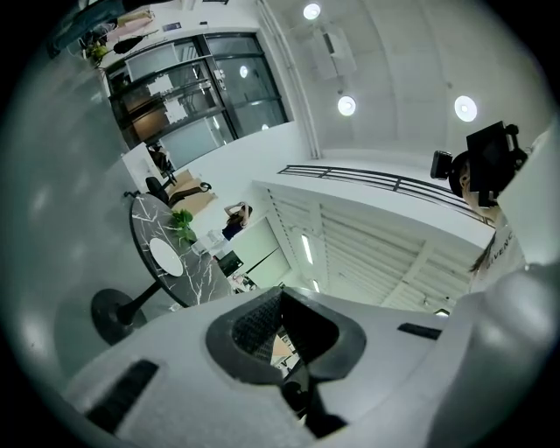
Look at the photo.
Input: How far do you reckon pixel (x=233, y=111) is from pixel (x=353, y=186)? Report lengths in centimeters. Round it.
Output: About 357 centimeters
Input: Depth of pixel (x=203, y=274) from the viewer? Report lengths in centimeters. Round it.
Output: About 59 centimeters
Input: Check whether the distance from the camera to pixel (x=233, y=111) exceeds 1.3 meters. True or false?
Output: True
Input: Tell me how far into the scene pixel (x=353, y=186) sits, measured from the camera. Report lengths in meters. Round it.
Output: About 1.88 meters
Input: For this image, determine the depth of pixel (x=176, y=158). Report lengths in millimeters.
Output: About 2535 millimeters
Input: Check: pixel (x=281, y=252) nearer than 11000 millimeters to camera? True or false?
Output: True
